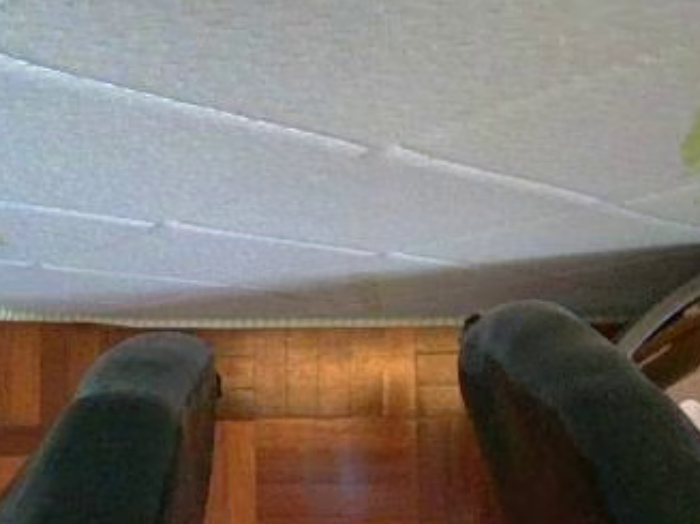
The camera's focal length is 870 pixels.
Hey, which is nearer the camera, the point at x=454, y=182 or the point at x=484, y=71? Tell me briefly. Should be the point at x=484, y=71.
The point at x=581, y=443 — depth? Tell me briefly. Around 7.0 centimetres.
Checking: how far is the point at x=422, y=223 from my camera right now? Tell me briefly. I'd say 33.2 centimetres.
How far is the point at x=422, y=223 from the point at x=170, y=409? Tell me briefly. Approximately 26.1 centimetres.
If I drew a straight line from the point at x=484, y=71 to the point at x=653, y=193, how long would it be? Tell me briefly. They're about 14.2 centimetres apart.
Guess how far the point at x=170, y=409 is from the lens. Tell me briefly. Roughly 7.6 centimetres.
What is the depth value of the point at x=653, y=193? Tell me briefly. It's roughly 30.2 centimetres from the lens.
